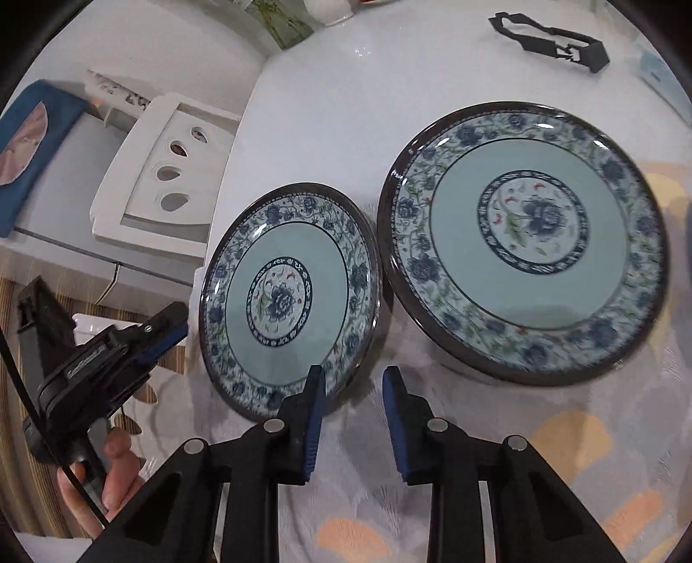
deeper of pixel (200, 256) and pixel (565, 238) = pixel (200, 256)
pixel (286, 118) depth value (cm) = 28
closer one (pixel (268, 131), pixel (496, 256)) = pixel (496, 256)
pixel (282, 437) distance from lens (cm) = 8
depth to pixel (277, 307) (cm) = 19
